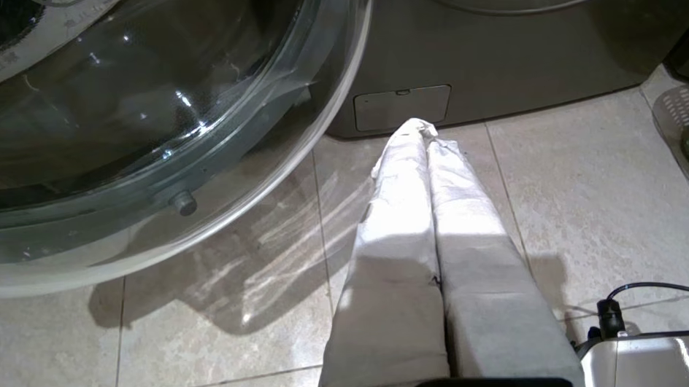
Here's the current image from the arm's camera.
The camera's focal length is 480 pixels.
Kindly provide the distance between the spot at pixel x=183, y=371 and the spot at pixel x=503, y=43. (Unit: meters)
0.701
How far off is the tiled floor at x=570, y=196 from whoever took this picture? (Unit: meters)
0.824
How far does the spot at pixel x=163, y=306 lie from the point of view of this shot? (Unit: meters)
0.806
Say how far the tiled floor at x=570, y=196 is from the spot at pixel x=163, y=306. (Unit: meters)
0.723
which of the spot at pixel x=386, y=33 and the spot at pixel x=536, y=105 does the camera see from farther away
spot at pixel x=536, y=105
